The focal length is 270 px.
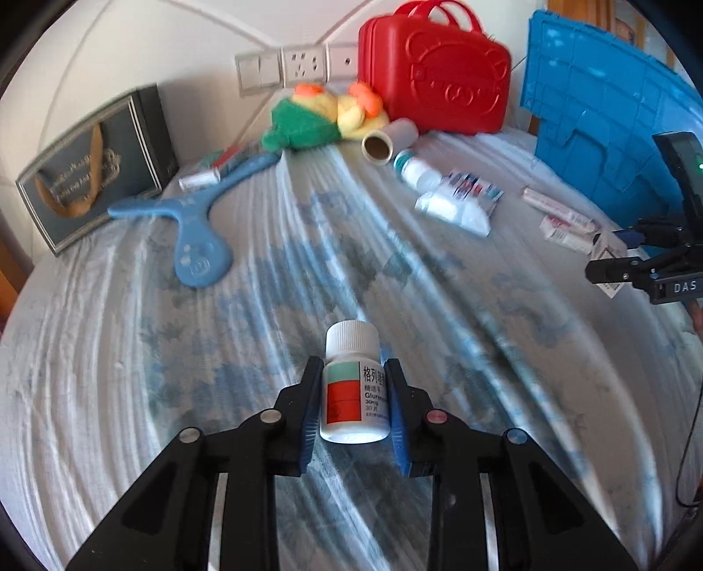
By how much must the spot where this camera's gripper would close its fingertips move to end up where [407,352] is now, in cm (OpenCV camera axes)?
(3.6, 0.0, 3.1)

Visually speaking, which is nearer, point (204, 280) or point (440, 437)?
point (440, 437)

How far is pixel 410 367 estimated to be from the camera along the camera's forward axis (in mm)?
155

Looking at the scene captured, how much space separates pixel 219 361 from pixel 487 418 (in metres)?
0.170

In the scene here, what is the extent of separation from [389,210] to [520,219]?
0.158m

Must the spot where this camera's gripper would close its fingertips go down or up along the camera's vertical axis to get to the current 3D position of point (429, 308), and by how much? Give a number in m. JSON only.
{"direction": "up", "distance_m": 0.026}

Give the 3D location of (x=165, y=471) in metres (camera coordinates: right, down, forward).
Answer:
(-0.049, 0.047, 0.048)

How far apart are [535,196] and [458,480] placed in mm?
347

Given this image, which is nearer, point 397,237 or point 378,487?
point 378,487

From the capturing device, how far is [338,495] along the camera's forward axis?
4.34 inches

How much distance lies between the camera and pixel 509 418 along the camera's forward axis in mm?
130

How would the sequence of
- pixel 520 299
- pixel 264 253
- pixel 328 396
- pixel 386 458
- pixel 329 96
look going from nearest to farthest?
pixel 328 396
pixel 386 458
pixel 520 299
pixel 264 253
pixel 329 96

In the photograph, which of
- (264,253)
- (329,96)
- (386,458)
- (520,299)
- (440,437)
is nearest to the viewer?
(440,437)

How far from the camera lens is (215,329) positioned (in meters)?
0.174

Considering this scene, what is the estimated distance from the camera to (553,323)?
0.556ft

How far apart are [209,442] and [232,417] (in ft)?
0.259

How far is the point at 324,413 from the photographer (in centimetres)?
9.6

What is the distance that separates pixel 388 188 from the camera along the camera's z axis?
28.1 cm

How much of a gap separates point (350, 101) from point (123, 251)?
0.360m

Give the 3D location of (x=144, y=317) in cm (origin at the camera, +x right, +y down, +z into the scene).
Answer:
(-17.2, 1.7, 17.8)

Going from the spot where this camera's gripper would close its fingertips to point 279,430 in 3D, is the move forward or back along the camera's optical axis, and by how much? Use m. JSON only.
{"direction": "back", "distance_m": 0.058}

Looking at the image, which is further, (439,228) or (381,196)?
(381,196)

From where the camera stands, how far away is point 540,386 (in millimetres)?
138

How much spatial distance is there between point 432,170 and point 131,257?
0.347 meters

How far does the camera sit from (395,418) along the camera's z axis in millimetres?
85

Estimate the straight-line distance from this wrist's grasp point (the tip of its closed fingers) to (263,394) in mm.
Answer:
57

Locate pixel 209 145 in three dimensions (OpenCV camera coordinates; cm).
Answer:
(-25.8, -28.0, 39.0)
